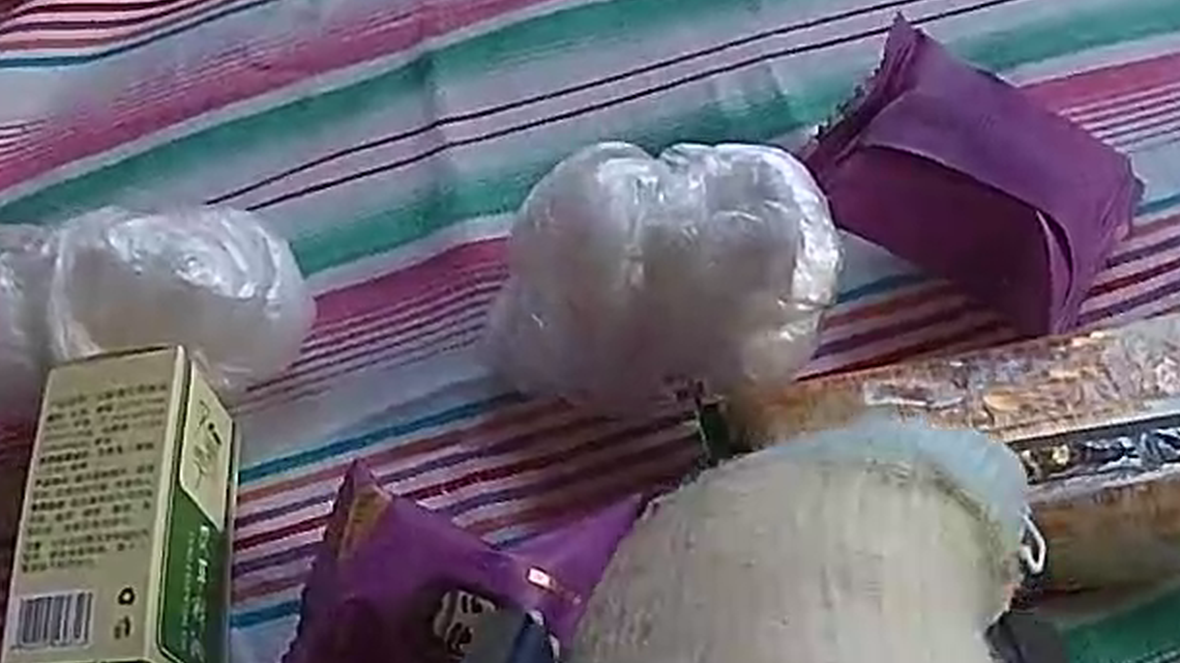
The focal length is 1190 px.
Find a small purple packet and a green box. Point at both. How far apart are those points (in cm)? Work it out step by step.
Small purple packet: at (943, 165), depth ~ 20.7 cm
Green box: at (115, 617), depth ~ 16.5 cm
Gap across the image ~ 15.4 cm
Depth gap = 20.7 - 16.5 = 4.2 cm
Straight-line distance = sqrt(gap across the image**2 + depth gap**2) = sqrt(15.4**2 + 4.2**2) = 16.0 cm
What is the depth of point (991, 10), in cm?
27.6
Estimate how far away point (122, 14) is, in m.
0.299
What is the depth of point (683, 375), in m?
0.199
